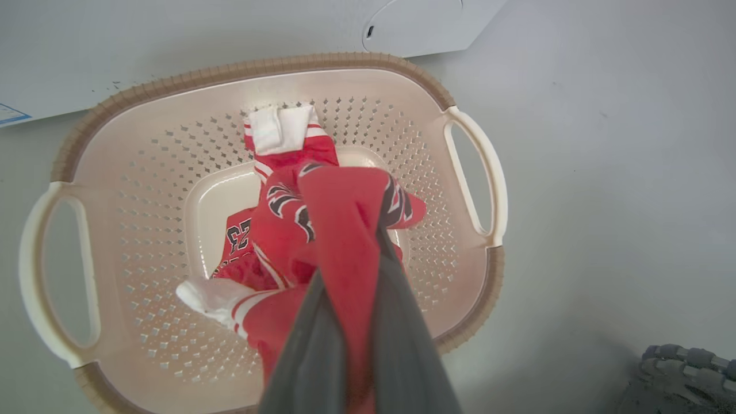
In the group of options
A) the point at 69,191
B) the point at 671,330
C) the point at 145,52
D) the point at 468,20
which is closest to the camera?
the point at 69,191

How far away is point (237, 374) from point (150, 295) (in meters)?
0.103

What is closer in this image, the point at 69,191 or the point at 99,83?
the point at 69,191

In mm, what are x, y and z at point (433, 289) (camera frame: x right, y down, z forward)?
(63, 84, 268)

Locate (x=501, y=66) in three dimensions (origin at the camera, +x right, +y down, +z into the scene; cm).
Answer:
(20.7, -20.5, 43.0)

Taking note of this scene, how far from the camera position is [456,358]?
13.78 inches

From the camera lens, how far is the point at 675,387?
313 mm

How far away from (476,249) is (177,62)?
328 mm

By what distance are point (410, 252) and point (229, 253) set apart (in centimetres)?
19.9

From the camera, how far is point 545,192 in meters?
0.403

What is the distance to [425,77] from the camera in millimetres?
232

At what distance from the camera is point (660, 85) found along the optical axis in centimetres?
47.5

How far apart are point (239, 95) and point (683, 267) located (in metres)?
0.660

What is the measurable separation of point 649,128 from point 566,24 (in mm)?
224

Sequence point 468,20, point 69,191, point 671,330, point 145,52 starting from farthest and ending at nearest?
1. point 671,330
2. point 468,20
3. point 145,52
4. point 69,191

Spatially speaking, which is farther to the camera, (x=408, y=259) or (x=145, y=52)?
(x=408, y=259)

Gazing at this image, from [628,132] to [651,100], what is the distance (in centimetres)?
9.2

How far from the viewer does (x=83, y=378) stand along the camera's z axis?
0.162 m

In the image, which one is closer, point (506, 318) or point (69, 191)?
point (69, 191)

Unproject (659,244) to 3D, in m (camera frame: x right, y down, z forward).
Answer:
(0.454, 0.068, 0.420)

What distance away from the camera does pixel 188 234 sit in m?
0.314

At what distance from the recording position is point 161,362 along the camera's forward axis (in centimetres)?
20.8

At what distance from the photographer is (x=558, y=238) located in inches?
15.56
